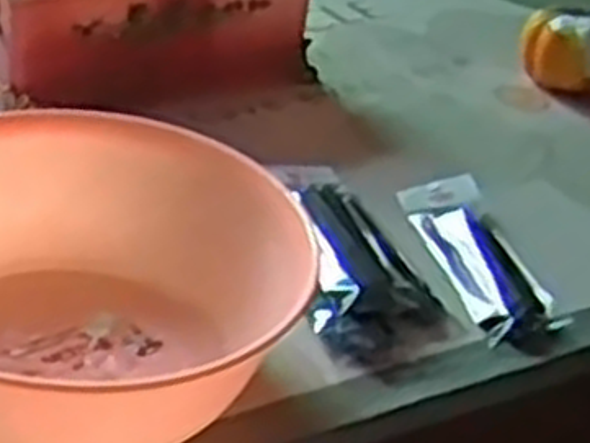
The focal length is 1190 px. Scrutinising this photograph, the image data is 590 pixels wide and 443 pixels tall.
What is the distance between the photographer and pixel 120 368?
632 mm

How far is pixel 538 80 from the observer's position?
1.01m

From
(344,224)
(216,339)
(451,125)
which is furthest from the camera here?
(451,125)

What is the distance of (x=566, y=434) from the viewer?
3.799 ft

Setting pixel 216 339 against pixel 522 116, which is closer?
pixel 216 339

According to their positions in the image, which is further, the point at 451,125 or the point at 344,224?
the point at 451,125

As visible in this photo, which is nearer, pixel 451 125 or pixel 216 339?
pixel 216 339

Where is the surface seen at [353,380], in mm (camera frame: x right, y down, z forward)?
(29, 84, 662)

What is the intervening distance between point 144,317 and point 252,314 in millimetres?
62

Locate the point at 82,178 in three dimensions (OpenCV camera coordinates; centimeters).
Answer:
(-12.1, -2.4, 67.6)

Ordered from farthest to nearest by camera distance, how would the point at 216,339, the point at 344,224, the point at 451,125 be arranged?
the point at 451,125
the point at 344,224
the point at 216,339

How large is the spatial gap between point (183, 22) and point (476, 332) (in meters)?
0.32

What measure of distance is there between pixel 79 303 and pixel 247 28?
0.32 m

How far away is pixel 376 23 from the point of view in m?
1.10

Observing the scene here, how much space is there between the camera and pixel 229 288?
658 millimetres

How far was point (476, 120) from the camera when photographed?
3.234 ft

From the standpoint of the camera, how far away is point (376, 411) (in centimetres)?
65.5

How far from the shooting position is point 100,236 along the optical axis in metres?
0.68

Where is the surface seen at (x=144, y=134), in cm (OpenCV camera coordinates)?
(-8.4, -4.8, 66.9)

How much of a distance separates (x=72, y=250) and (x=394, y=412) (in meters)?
0.20

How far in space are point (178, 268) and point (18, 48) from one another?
9.98 inches

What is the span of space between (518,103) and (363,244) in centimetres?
30.6

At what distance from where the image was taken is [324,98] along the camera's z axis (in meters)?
0.95
